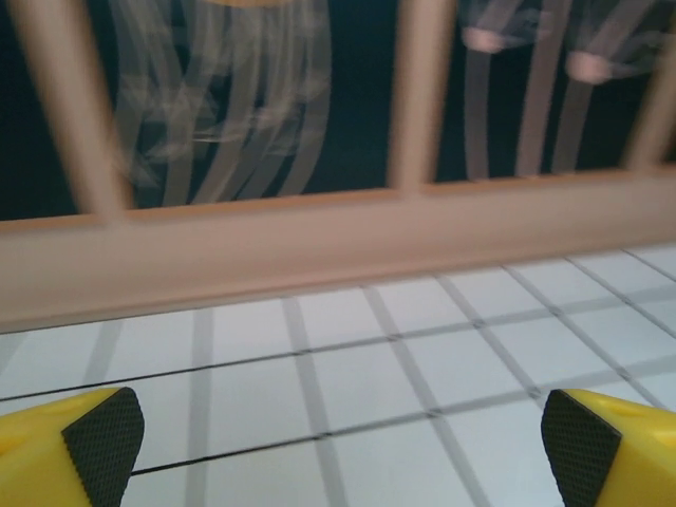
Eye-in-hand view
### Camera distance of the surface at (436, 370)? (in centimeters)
~40.9 cm.

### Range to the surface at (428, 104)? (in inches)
~18.7 in.

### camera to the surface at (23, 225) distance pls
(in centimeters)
~43.7 cm.

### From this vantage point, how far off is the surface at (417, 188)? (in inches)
~20.6 in.

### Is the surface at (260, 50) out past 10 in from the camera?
Yes.

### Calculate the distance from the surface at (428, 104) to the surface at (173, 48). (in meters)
~0.273 m.

